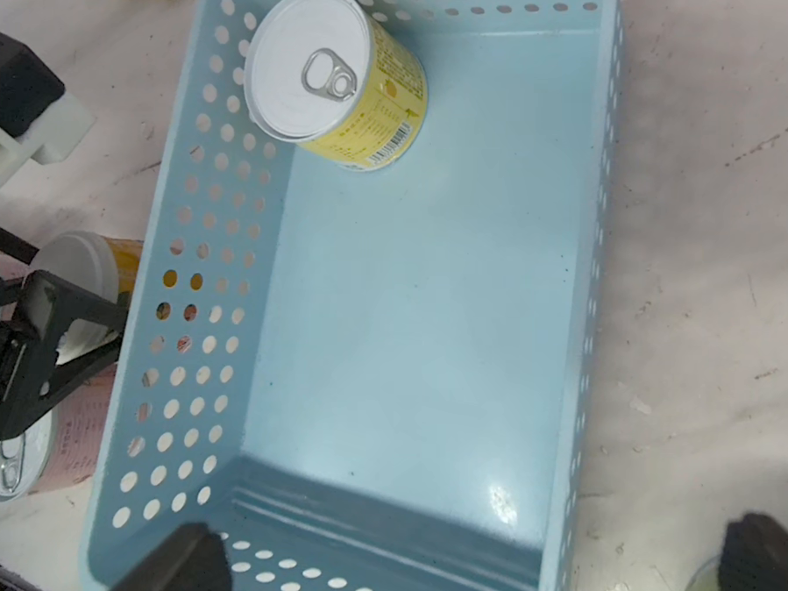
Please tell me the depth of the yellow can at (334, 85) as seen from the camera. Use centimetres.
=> Estimated at 28.3 cm.
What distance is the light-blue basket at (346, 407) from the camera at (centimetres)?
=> Its depth is about 31.7 cm.
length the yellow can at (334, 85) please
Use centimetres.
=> Estimated 9.3 cm.
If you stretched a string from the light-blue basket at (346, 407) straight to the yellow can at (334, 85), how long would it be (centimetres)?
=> It's about 15.8 cm.
